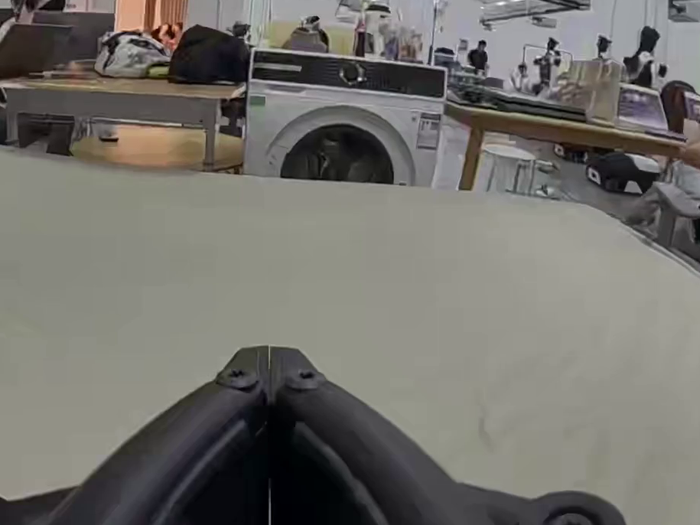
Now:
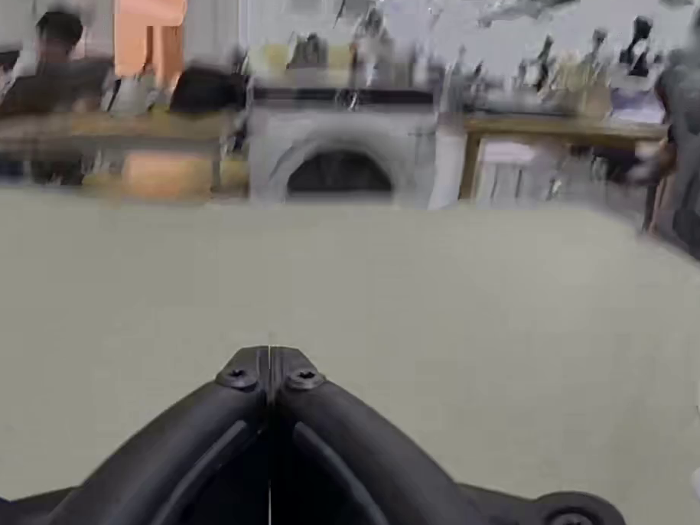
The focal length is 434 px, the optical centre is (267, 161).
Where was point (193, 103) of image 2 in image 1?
[191, 71]
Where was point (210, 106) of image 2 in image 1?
[208, 77]
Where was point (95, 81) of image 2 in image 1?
[91, 37]
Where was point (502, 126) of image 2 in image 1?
[508, 121]
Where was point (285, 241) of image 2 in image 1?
[283, 221]
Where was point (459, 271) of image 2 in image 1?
[468, 267]
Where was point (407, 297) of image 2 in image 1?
[415, 291]
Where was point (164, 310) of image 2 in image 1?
[149, 289]
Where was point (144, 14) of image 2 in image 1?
out of view
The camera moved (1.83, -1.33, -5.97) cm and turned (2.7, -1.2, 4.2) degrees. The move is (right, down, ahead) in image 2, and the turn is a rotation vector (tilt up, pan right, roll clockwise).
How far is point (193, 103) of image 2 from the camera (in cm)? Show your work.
In image 1: (191, 71)
Lens distortion: small
Without the rotation = (191, 71) rotated by (-2.7, 1.2, -4.2) degrees = (195, 98)
Parallax in y = 98 − 103 = -5 px, too small to triangulate
Estimated depth ≈ 126.8 cm
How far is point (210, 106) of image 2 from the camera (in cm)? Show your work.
In image 1: (208, 77)
Lens distortion: small
Without the rotation = (208, 77) rotated by (-2.7, 1.2, -4.2) degrees = (212, 102)
Parallax in y = 102 − 106 = -4 px, too small to triangulate
Estimated depth ≈ 127.9 cm
